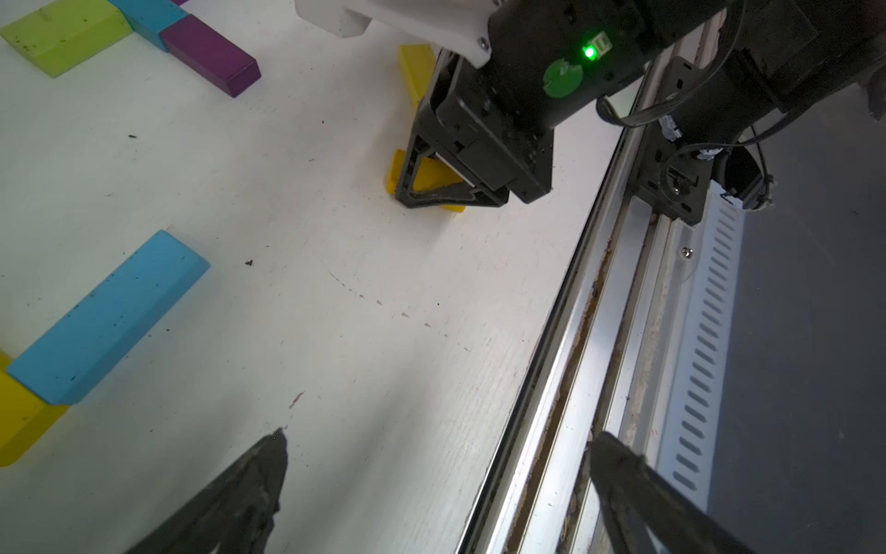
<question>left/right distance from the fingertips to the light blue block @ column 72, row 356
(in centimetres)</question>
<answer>Left: 17.8cm.</answer>
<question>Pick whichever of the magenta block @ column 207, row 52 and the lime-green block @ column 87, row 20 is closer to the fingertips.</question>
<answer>The magenta block.</answer>
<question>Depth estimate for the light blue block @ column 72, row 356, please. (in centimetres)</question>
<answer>15.1cm.</answer>
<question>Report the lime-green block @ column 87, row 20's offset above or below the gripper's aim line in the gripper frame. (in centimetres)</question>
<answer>Up: 13.6cm.</answer>
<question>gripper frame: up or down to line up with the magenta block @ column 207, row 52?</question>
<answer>Up.</answer>
